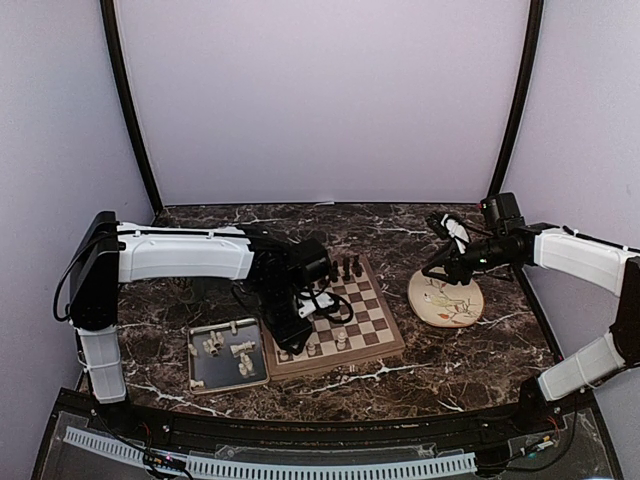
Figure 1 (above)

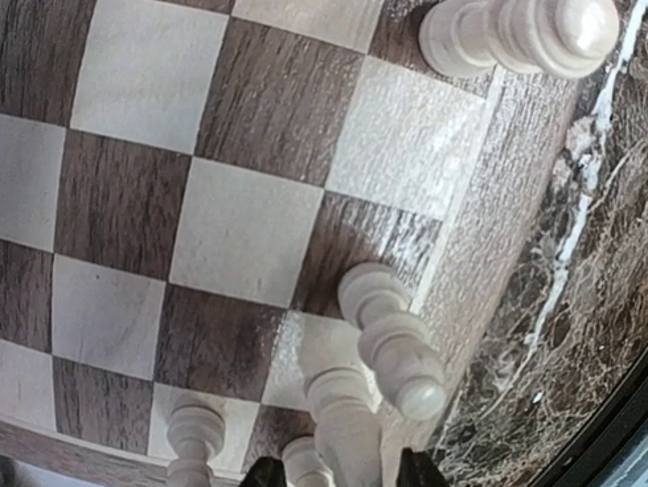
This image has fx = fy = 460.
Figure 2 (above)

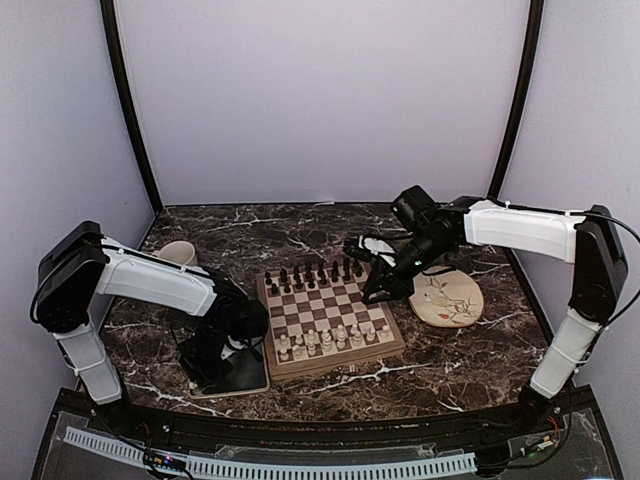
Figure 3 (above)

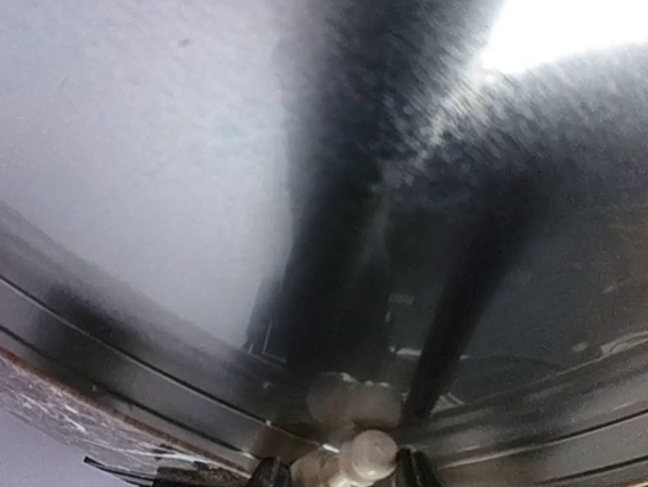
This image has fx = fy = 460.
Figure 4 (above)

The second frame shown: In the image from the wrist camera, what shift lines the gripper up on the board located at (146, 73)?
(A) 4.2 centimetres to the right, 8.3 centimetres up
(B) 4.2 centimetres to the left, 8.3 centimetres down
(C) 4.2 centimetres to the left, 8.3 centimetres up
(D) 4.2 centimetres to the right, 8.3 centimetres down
(C)
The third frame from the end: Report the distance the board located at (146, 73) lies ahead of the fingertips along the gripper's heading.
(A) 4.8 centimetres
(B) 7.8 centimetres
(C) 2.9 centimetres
(C)
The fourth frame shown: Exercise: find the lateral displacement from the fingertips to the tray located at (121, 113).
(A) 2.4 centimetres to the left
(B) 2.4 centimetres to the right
(A)
